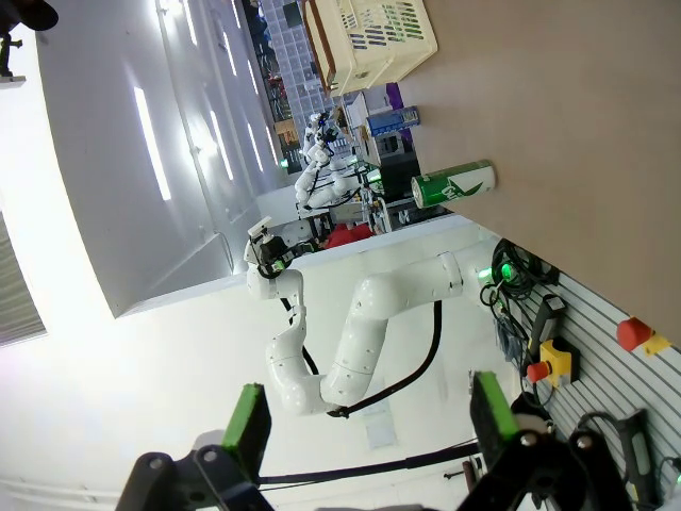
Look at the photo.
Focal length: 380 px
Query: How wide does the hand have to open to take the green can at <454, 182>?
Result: 4.9 cm
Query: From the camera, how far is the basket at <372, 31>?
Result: 59.7 cm
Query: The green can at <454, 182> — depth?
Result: 57.2 cm
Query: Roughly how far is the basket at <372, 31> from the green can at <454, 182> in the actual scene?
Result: 31.3 cm
